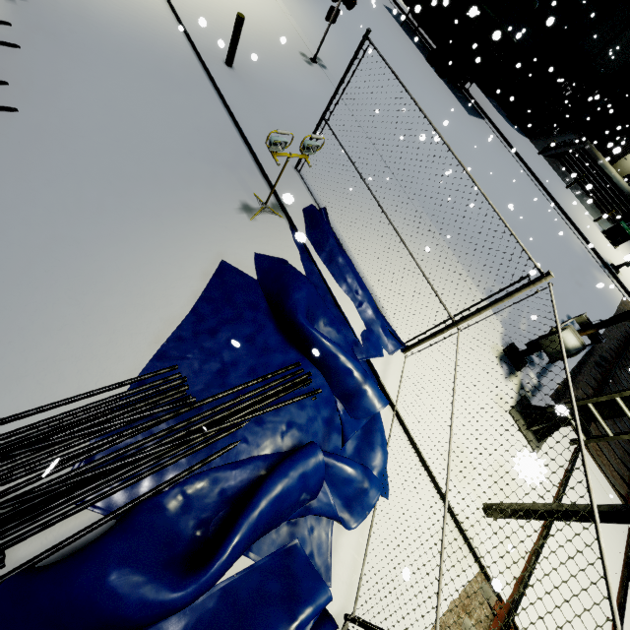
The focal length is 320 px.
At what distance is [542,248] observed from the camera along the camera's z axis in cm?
1511

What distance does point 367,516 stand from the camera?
4938mm

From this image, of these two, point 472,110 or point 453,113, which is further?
point 472,110

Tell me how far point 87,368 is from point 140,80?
21.6 ft

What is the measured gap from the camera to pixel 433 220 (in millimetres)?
10891

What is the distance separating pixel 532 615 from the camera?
17.6 ft

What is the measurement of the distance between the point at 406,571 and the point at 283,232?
235 inches

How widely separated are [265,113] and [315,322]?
20.2 feet

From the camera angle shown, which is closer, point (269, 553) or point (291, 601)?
point (291, 601)

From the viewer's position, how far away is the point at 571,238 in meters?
18.3

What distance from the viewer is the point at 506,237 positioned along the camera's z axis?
13.5 m

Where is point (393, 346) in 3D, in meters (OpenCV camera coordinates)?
(1.64, 0.67, 6.59)

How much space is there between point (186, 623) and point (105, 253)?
15.9 ft

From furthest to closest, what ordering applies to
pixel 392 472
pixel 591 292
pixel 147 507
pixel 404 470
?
pixel 591 292 > pixel 404 470 > pixel 392 472 > pixel 147 507

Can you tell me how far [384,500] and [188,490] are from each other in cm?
314

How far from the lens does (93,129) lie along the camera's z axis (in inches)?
226

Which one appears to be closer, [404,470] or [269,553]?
[269,553]

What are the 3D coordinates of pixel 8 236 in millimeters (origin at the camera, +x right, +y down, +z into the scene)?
(-4179, -1067, 4293)

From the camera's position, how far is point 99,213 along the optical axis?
5078mm

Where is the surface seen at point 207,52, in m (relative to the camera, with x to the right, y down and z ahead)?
(-2.88, -7.00, 8.41)

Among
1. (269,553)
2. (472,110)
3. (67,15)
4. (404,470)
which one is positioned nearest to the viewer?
(269,553)

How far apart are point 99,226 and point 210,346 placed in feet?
8.46

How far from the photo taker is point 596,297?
51.1ft
